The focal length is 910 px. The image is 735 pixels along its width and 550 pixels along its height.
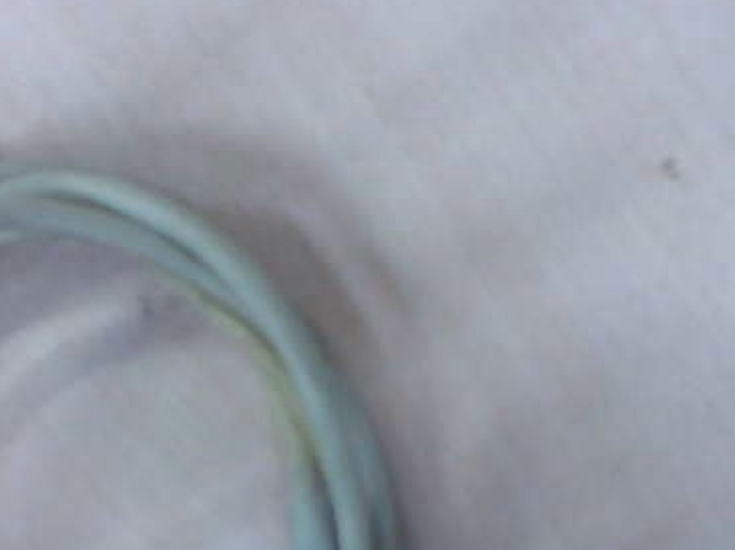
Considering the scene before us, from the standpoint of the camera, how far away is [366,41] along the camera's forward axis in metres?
0.102

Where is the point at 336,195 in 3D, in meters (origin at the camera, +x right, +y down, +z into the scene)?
(-0.003, -0.009, 0.104)

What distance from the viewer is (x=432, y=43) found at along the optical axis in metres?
0.100

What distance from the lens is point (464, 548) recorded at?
0.337 ft

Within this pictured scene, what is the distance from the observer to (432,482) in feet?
0.338

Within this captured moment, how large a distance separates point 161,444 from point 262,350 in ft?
0.059

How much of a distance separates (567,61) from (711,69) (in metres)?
0.015

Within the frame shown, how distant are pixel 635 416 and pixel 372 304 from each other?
0.032 meters

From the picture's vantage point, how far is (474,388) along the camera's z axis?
10.1 cm

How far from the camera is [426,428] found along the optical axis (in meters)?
0.103

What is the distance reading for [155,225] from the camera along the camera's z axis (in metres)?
0.102

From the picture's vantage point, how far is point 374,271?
0.103 meters

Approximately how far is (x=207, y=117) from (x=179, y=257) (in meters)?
0.017

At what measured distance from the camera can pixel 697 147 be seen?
95mm

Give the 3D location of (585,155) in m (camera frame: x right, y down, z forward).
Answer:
(0.023, -0.013, 0.097)

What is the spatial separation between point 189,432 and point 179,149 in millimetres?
33

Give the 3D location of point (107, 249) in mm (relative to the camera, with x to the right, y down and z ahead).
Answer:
(-30, -3, 108)
